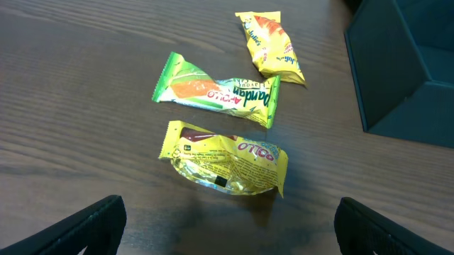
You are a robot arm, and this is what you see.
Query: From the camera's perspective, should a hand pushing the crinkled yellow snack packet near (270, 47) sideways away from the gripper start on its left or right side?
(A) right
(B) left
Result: (B)
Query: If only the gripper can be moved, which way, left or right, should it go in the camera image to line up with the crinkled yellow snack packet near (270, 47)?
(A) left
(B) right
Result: (B)
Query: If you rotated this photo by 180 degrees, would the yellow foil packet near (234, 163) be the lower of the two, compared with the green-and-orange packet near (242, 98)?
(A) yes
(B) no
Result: (B)
